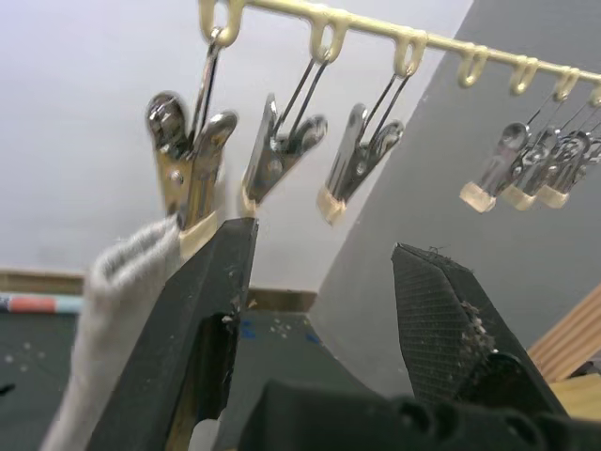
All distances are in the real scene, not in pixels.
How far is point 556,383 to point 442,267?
44.5 cm.
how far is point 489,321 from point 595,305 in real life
51.7 cm.
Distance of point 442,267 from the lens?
8.3 cm.
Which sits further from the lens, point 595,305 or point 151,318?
Point 595,305.
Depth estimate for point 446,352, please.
7.1 cm.
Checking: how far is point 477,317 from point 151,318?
6.0 cm.
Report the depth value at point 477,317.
6.9 cm.
